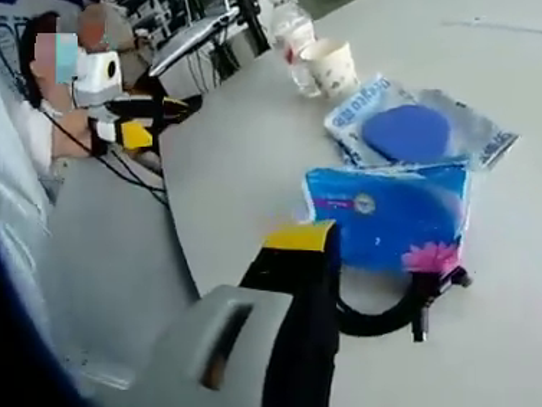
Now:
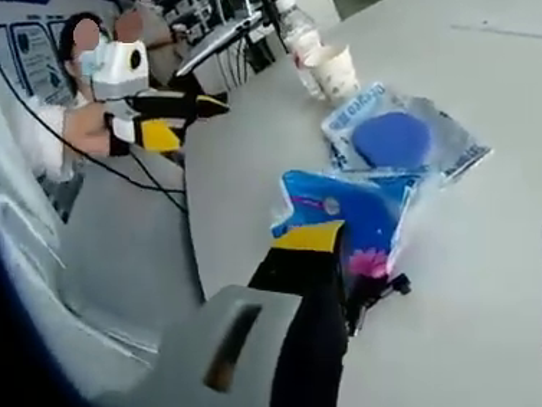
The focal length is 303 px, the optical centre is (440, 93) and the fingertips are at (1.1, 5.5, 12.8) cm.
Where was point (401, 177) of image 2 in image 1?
[436, 168]
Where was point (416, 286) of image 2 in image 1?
[476, 279]
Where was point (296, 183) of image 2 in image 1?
[322, 182]
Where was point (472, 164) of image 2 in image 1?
[503, 151]
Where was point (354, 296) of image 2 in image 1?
[409, 294]
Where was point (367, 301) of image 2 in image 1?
[426, 299]
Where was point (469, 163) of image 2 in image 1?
[500, 150]
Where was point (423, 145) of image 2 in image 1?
[444, 137]
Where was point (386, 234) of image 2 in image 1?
[444, 227]
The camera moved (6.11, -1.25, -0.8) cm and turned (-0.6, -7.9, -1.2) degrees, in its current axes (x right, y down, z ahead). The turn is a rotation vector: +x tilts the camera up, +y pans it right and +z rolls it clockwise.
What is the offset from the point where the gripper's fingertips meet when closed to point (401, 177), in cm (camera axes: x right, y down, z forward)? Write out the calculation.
Match in image 1: (436, 168)
Lens distortion: small
With the camera's turn undone = (436, 168) rotated by (0.6, 7.9, 1.2) degrees = (476, 166)
Shift in x = 476 - 401 = 75 px
Pixels from centre = 476 - 440 = 36 px
Depth = (focal length * move right - pixels from centre * move ahead) / shift = (303 * 6.11 - 36 * (-0.8)) / 75 = (1851.33 - (-28.8)) / 75 = 1880.13 / 75 = 25.1 cm
Right of the camera: about -3.3 cm
Down from the camera: about 7.2 cm
From the fingertips = (right, down, depth) - fingertips = (-3.3, 7.2, 25.1) - (1.1, 5.5, 12.8) = (-4.4, 1.7, 12.3) cm
If I closed now, would that point be between the fingertips? no
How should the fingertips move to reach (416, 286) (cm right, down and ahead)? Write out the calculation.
Match in image 1: (476, 279)
Lens distortion: too large to triangulate
Depth: about 18.5 cm
Right of the camera: about -1.8 cm
Down from the camera: about 13.9 cm
From the fingertips = (right, down, depth) - fingertips = (-1.8, 13.9, 18.5) - (1.1, 5.5, 12.8) = (-2.9, 8.4, 5.7) cm
If I closed now, would that point be between the fingertips? no
